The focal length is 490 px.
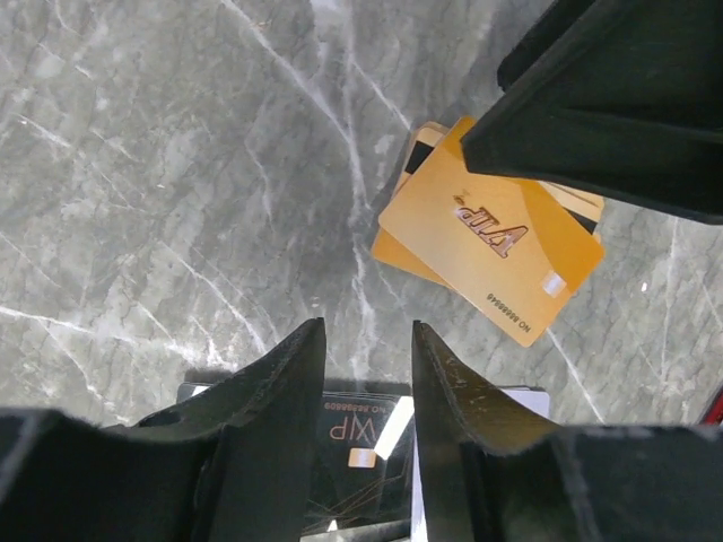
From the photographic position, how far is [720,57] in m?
0.103

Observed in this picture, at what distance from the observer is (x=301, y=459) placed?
106 millimetres

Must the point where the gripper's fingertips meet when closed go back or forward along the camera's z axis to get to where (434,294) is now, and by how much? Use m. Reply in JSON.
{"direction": "forward", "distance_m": 0.053}

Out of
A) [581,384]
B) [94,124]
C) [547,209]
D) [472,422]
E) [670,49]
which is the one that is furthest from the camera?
[581,384]

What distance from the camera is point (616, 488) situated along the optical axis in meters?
0.030

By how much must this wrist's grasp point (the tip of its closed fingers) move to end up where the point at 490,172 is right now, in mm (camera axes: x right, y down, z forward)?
(40, -51, 8)

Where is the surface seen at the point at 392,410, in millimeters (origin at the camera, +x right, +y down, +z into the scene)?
(13, 58, 202)

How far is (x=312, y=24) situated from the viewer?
0.178 m

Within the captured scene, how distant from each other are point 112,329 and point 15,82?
0.090m

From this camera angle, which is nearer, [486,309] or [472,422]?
[472,422]

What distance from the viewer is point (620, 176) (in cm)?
13.3

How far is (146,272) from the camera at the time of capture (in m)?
0.185

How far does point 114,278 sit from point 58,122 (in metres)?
0.057

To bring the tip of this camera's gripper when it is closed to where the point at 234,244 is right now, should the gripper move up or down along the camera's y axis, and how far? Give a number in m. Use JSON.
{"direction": "up", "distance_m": 0.028}

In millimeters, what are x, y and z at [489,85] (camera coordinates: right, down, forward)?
(51, -73, 190)

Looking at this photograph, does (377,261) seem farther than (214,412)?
Yes

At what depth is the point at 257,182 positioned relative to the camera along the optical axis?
185 mm

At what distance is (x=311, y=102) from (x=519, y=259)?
0.334 feet

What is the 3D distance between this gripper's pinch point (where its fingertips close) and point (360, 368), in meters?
0.059

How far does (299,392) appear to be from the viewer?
10.3cm

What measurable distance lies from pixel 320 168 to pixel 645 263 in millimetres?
152

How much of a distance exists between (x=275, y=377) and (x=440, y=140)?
12.2 cm

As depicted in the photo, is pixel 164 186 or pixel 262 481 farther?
pixel 164 186

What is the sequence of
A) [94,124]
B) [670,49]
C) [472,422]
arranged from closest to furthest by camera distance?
1. [472,422]
2. [670,49]
3. [94,124]

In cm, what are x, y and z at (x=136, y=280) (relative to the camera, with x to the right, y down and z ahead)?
(-8.3, 0.4, 18.5)

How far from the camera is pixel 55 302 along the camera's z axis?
0.182m

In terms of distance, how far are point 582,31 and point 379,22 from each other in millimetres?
90
